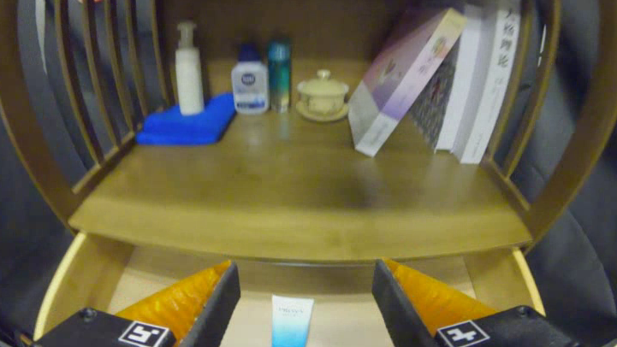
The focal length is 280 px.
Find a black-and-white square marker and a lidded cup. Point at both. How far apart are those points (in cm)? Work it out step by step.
Black-and-white square marker: at (145, 336), depth ~ 5.7 cm
Lidded cup: at (322, 95), depth ~ 39.9 cm
Offset across the image ~ 18.7 cm
Depth offset = 39.9 - 5.7 = 34.2 cm
Total distance = sqrt(offset across the image**2 + depth offset**2) = sqrt(18.7**2 + 34.2**2) = 39.0 cm
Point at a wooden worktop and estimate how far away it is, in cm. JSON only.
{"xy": [303, 188], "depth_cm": 29.9}
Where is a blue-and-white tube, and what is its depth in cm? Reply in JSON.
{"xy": [290, 336], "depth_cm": 23.0}
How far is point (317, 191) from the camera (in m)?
0.296
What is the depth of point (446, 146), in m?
0.363
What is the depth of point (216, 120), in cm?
40.1
